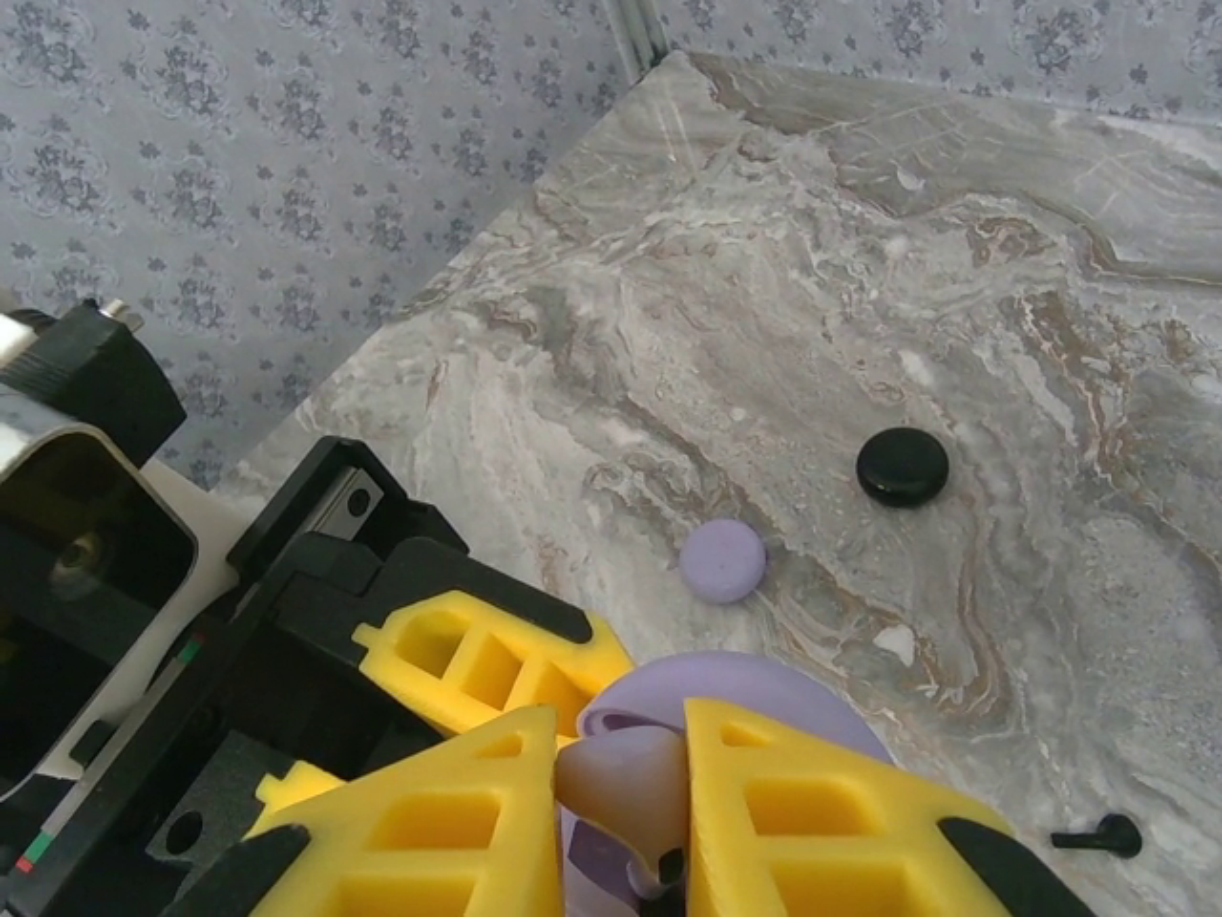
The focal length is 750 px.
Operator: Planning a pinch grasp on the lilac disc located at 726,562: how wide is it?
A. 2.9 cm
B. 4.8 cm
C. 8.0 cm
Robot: B
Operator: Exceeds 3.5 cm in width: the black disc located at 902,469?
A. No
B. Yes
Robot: B
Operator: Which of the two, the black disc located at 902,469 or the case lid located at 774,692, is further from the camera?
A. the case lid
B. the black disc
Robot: B
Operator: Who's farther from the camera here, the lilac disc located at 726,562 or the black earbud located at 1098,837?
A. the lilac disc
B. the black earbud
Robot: A
